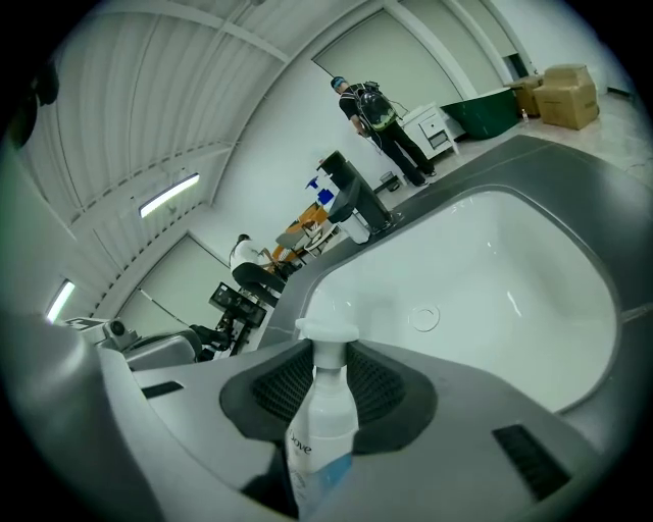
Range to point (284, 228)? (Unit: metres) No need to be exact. about 3.63 m
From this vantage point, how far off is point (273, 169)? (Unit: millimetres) about 2725 mm
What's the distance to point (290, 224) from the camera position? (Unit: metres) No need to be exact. about 3.53 m
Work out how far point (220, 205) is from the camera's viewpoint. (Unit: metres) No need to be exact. about 3.40 m
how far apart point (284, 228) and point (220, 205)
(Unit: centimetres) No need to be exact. about 186 cm
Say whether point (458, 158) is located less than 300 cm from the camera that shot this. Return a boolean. true
